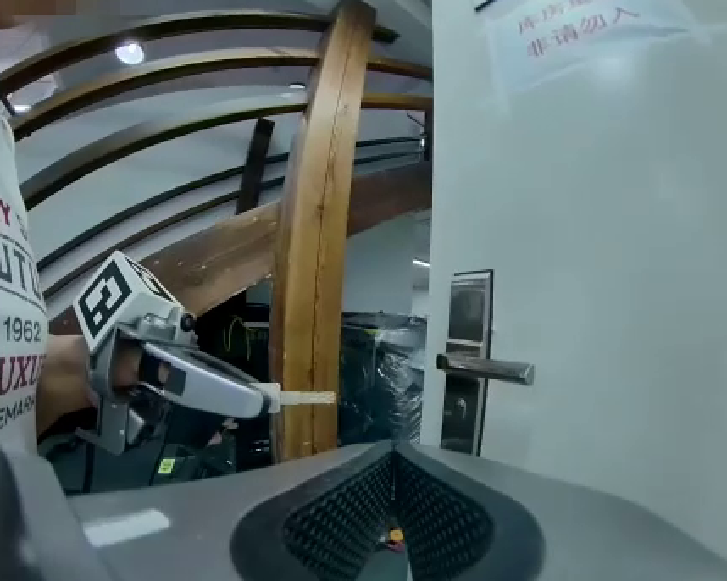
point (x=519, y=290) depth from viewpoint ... 29 cm.
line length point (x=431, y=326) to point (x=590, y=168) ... 33 cm.
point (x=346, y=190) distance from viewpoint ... 71 cm.
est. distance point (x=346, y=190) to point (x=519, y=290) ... 57 cm.
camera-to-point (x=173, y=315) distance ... 22 cm.
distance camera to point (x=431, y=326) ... 42 cm.
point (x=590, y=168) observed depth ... 21 cm.
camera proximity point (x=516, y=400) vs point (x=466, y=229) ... Point (x=516, y=400).
